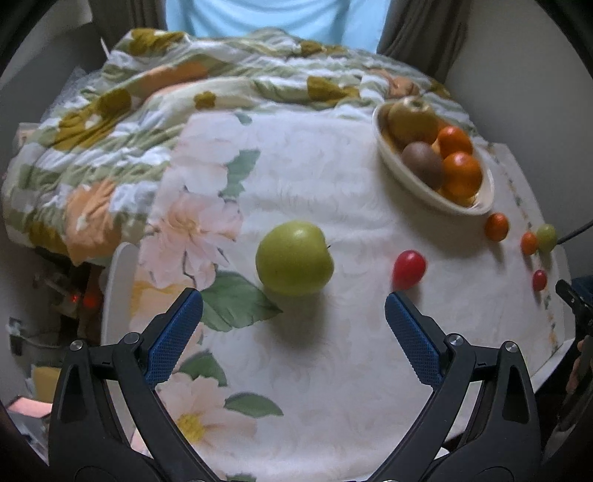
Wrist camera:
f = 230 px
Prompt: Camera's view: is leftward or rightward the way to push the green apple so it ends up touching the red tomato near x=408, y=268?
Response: Rightward

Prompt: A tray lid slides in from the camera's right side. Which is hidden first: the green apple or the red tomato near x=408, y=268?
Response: The red tomato

